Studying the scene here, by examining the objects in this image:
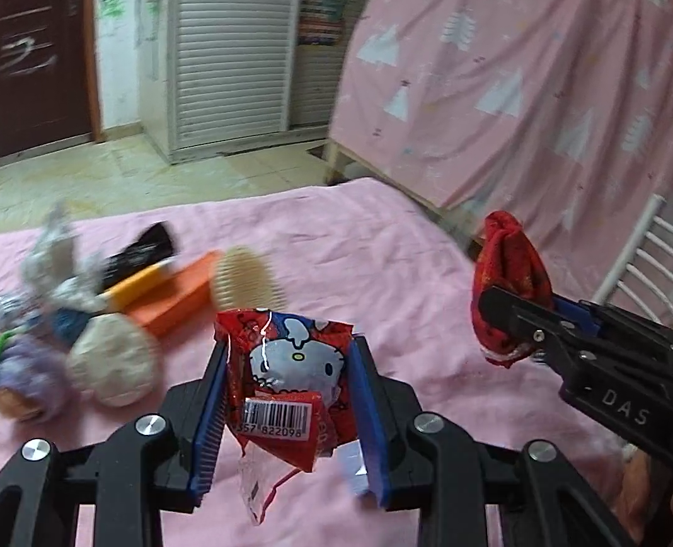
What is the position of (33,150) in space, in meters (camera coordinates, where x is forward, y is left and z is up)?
(1.799, 1.889, 0.768)

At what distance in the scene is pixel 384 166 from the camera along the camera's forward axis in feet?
5.472

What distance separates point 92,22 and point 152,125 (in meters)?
0.784

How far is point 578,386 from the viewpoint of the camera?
0.119 metres

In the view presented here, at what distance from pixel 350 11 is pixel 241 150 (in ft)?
3.811

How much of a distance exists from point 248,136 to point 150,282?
2112mm

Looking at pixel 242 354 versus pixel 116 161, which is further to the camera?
pixel 116 161

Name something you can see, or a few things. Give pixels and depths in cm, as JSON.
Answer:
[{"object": "crumpled white bag", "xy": [57, 263], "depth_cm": 21.4}, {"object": "orange box", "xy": [186, 297], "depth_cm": 25.8}, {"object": "round cream brush", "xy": [246, 278], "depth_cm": 27.5}, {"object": "red snack wrapper", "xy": [284, 382], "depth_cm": 10.9}]

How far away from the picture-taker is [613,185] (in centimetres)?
108.7

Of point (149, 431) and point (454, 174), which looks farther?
point (454, 174)

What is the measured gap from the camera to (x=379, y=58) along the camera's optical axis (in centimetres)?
151.5

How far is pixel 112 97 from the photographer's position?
1.966 metres

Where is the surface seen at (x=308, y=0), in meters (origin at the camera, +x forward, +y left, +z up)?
(1.845, 0.116, 1.584)

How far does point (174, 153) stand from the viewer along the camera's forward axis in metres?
1.914

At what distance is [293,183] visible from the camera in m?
1.989

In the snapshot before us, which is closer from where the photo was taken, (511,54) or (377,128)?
(511,54)

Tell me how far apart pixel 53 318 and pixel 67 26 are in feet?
7.746

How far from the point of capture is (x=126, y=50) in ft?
5.969
